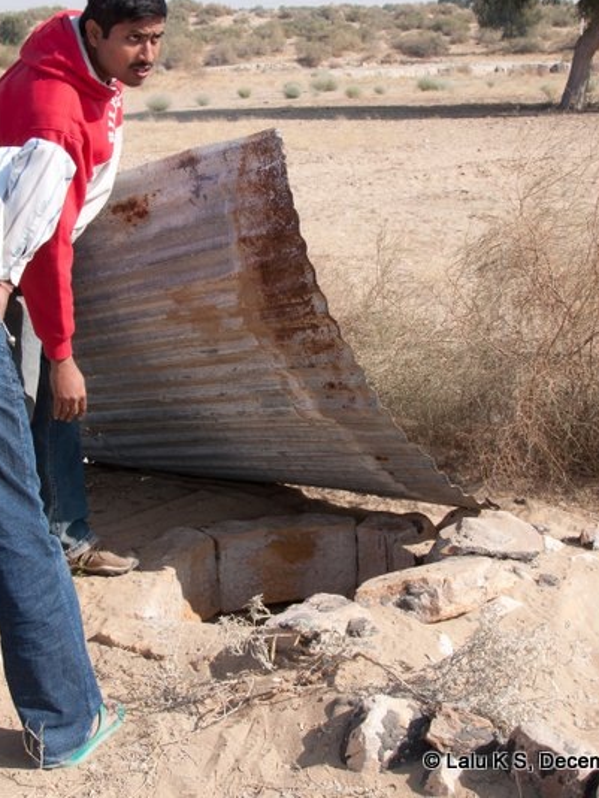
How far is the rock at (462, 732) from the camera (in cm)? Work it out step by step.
Edges: (430, 717), (498, 744)
True size ≈ 17.3 cm
Apparent size = √((498 − 430)² + (744 − 717)²) = 73 px
Focal length ≈ 1200 px
Depth = focal length × true size ÷ apparent size = 1200 × 17.3 ÷ 73 = 284.4 cm
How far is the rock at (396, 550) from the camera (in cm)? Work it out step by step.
Edges: (355, 541), (433, 541)
True size ≈ 30.0 cm
Apparent size = 433 − 355 = 78 px
Depth = focal length × true size ÷ apparent size = 1200 × 30.0 ÷ 78 = 461.5 cm
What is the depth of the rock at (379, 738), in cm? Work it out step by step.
Edges: (400, 696), (363, 773)
True size ≈ 20.4 cm
Apparent size = √((400 − 363)² + (773 − 696)²) = 85 px
Depth = focal length × true size ÷ apparent size = 1200 × 20.4 ÷ 85 = 288.0 cm
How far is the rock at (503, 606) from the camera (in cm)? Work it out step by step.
Edges: (484, 617), (521, 601)
True size ≈ 12.8 cm
Apparent size = √((521 − 484)² + (617 − 601)²) = 40 px
Depth = focal length × true size ÷ apparent size = 1200 × 12.8 ÷ 40 = 384.0 cm
